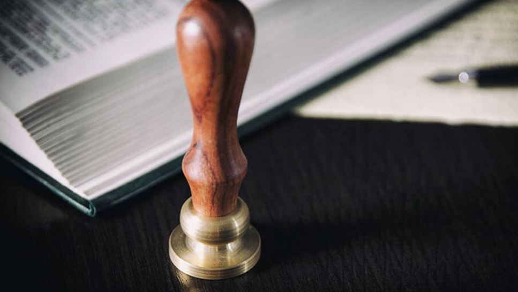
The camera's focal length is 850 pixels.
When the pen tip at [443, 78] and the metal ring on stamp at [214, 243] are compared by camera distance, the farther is the pen tip.
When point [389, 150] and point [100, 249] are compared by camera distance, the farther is point [389, 150].
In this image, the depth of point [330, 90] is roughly 386 mm.
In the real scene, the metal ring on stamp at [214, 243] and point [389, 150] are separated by 96 mm, point to point.
